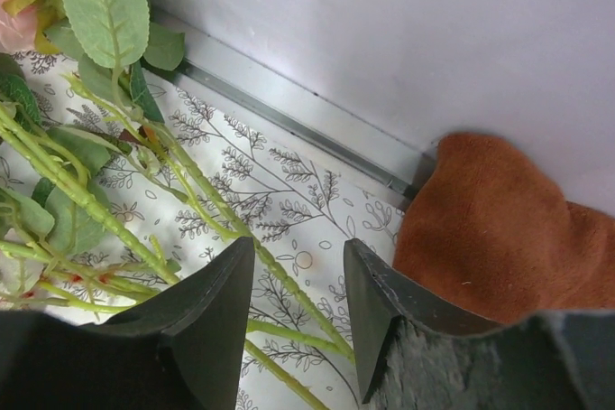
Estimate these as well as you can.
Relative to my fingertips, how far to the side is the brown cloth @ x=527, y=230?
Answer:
10.8 cm right
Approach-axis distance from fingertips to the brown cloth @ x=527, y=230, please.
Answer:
~2.3 cm
